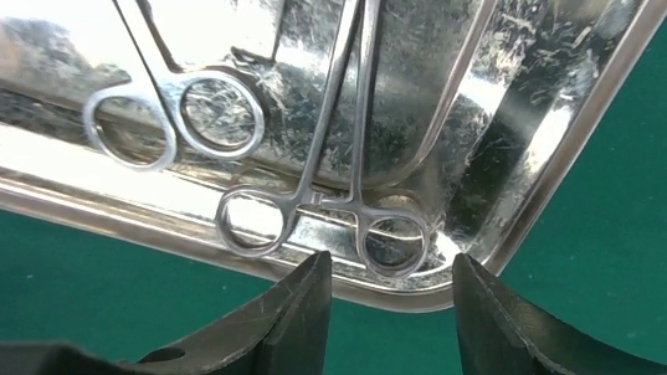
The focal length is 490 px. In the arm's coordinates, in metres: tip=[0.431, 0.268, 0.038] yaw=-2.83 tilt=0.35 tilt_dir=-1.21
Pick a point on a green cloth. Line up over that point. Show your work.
Green cloth: at (653, 250)
Going straight down, the gripper lands at: (391, 227)
Offset right in the picture ≈ 0.091 m
Offset up in the picture ≈ -0.010 m
Picture right, in the arm's axes = (cos(yaw), sin(yaw)) = (cos(-2.83), sin(-2.83)) = (-0.952, -0.307)
Picture up, in the arm's axes = (-sin(yaw), cos(yaw)) = (0.307, -0.952)
Move = offset right · picture right + offset up · picture up = 0.091 · (-0.952, -0.307) + (-0.010) · (0.307, -0.952) = (-0.090, -0.018) m
Target = tip + move = (0.431, 0.268) + (-0.090, -0.018) = (0.341, 0.250) m
Length of the move = √((-0.090)² + (-0.018)²) = 0.092 m
Lined up before moving (within 0.02 m)? 0.092 ≥ 0.02, so no
